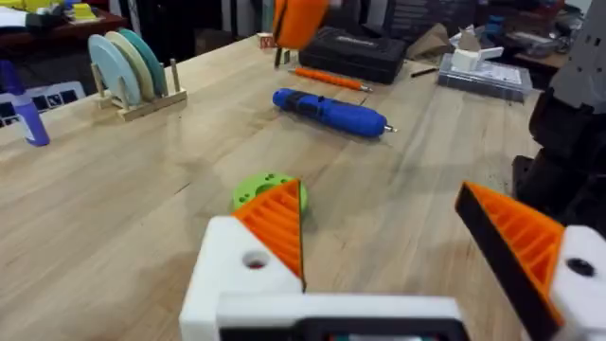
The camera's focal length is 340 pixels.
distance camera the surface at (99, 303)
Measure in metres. 0.304 metres
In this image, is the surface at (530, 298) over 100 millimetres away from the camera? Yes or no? Yes
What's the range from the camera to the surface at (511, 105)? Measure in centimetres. 73.4 centimetres
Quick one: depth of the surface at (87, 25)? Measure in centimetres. 136.1 centimetres
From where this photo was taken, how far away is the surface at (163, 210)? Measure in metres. 0.403 metres
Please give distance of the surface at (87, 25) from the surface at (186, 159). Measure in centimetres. 124.3 centimetres
